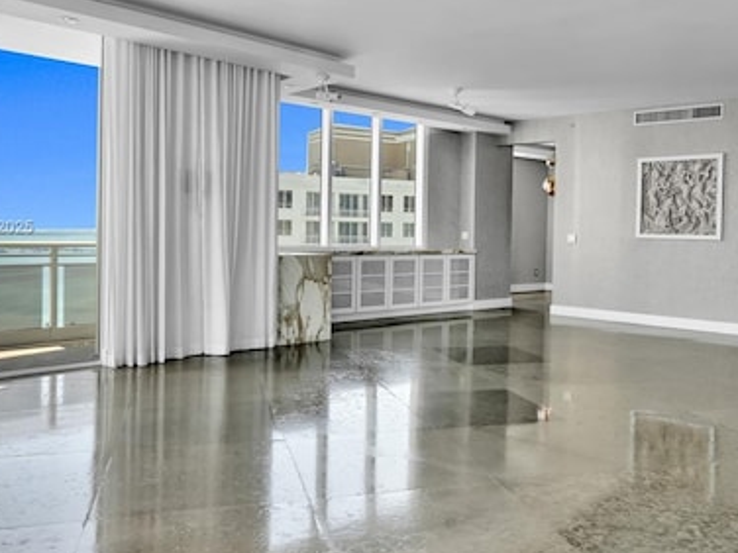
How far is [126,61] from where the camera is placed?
19.7 feet

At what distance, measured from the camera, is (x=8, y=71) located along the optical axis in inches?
238

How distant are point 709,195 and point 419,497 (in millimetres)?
7312

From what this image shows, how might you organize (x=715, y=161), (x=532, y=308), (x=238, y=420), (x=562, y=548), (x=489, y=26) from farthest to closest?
(x=532, y=308) → (x=715, y=161) → (x=489, y=26) → (x=238, y=420) → (x=562, y=548)

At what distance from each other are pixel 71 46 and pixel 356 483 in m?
5.07

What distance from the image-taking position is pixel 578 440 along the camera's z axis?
4129 millimetres

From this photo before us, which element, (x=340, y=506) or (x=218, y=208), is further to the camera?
(x=218, y=208)

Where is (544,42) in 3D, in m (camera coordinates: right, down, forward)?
(1.64, -2.19, 6.01)

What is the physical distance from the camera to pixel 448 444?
13.4 feet

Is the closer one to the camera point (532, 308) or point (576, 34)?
point (576, 34)

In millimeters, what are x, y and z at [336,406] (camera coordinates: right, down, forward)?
(-224, 927, 4906)

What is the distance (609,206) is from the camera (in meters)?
9.83

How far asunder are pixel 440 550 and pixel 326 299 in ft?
17.1

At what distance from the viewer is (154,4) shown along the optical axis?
5.34 m

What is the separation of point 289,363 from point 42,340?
283cm

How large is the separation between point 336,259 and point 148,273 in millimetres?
3250

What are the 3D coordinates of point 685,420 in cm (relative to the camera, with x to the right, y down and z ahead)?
(218, 98, 453)

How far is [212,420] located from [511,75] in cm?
512

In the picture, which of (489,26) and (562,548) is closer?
(562,548)

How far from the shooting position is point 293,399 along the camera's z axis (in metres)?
5.12

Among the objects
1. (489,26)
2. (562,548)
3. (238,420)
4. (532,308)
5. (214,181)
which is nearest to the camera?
(562,548)

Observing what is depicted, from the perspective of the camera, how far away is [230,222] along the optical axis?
22.2 feet

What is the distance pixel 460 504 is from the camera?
125 inches
